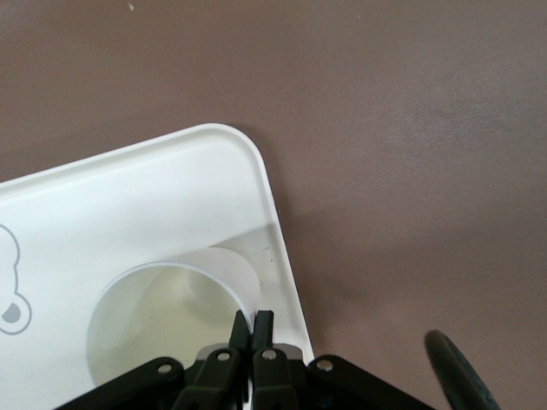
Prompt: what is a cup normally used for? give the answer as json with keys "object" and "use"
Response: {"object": "cup", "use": "holding drinks"}

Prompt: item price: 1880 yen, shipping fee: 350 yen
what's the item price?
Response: 1880 yen

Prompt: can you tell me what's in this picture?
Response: a white cup sits on a white tray with part of a cartoon drawing on it, on a brown surface, with a black gripper at the bottom edge.

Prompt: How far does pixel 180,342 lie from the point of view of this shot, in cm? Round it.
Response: 20 centimeters

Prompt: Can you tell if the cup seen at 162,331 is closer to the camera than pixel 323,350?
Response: yes

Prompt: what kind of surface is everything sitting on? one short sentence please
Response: it's all on a smooth, plain brown surface.

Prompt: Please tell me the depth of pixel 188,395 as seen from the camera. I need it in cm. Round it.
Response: 9 centimeters

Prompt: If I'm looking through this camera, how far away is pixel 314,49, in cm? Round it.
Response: 21 centimeters

